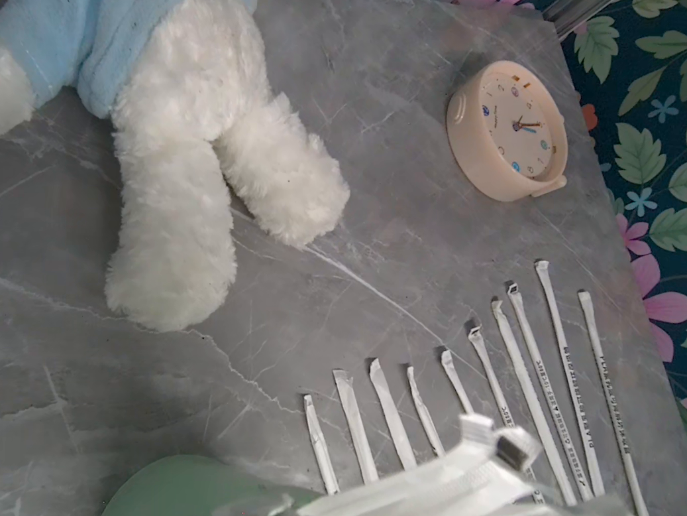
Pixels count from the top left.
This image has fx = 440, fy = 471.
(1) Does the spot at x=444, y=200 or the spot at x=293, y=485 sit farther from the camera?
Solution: spot at x=444, y=200
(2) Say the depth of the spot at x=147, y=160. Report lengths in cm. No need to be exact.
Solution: 22
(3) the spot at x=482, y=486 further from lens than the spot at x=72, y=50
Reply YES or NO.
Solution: NO
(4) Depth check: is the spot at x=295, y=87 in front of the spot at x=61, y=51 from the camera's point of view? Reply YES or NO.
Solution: NO
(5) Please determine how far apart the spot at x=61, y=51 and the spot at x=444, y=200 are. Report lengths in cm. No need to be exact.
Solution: 34
